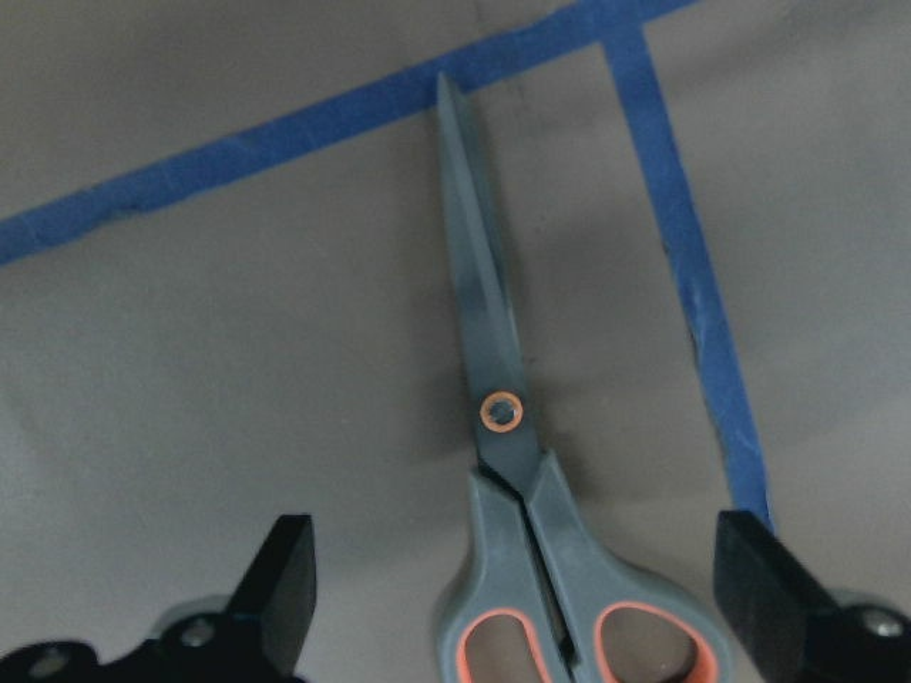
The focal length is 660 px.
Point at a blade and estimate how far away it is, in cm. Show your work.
Pixel: (491, 355)
Edges: (438, 80), (516, 491)
Size in the image = sqrt((516 - 438)^2 + (491 - 80)^2) = 418 px
Real size ≈ 10.8 cm
Depth = focal length * real size / size in the image = 660 * 10.8 / 418 = 17.1 cm
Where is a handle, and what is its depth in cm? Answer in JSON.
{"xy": [595, 584], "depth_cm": 17.9}
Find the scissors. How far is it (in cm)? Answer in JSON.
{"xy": [538, 562], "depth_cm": 18.1}
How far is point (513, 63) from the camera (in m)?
0.16
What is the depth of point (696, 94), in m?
0.17
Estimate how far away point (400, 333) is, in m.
0.17
